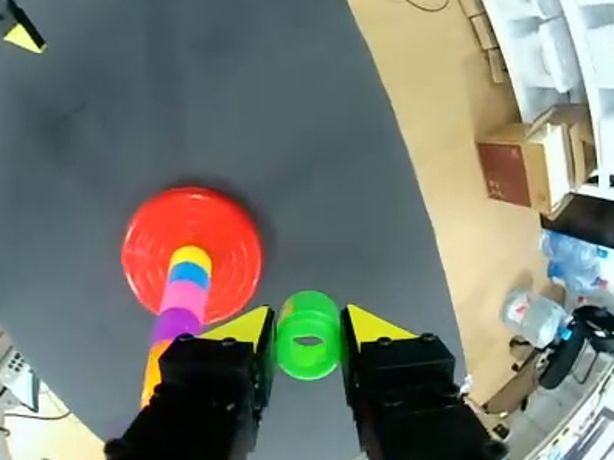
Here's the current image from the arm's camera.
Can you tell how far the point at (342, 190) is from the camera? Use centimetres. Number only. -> 41.7
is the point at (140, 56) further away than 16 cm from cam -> yep
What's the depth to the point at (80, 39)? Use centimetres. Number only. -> 27.3
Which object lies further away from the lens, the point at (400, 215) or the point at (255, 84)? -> point at (400, 215)
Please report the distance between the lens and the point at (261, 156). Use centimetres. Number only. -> 37.8
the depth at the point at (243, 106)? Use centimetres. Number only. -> 35.6
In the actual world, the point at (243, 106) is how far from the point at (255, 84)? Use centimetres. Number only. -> 3.0
